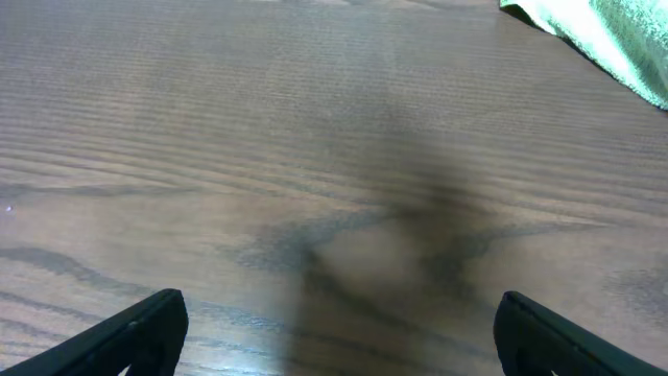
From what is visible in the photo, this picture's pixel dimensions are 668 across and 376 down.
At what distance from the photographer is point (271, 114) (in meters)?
0.24

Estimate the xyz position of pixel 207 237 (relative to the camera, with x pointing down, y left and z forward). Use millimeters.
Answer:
(30, 78, 204)

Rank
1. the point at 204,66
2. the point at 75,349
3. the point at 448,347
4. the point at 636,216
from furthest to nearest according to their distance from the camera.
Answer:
the point at 204,66
the point at 636,216
the point at 448,347
the point at 75,349

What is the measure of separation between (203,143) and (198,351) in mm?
130

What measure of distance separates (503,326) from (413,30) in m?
0.24

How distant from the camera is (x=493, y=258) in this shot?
0.633 feet

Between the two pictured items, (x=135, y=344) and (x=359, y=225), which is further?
(x=359, y=225)

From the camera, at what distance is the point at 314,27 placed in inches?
10.73

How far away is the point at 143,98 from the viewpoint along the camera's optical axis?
0.817ft

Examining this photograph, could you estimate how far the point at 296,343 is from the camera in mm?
179

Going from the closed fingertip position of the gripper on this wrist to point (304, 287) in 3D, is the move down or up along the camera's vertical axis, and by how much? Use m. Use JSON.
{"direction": "down", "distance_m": 0.022}

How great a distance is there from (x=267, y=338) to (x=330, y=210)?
8.0 centimetres

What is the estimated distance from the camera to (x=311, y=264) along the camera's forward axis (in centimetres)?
19.6

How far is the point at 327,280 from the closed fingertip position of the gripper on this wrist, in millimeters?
98

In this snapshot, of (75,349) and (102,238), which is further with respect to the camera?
(102,238)

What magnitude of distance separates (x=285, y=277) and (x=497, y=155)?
15.4cm

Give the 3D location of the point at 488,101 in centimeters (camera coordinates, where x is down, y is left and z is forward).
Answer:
(-6.1, -10.7, 23.7)

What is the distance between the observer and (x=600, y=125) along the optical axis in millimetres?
226

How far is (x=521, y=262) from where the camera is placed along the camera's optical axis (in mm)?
191

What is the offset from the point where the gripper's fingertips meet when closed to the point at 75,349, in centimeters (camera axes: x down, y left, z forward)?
(-0.4, 4.7, -3.4)

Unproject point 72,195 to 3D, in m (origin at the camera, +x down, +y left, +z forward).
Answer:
(0.005, 0.172, 0.218)

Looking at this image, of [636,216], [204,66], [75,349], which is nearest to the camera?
[75,349]

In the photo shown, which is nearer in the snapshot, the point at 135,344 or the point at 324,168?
the point at 135,344

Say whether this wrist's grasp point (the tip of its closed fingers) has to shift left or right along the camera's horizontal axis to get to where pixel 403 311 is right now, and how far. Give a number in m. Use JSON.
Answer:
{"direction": "right", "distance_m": 0.037}

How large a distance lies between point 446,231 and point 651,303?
0.11 metres

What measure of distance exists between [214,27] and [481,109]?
0.719 feet

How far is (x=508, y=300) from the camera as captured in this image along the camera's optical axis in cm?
8.9
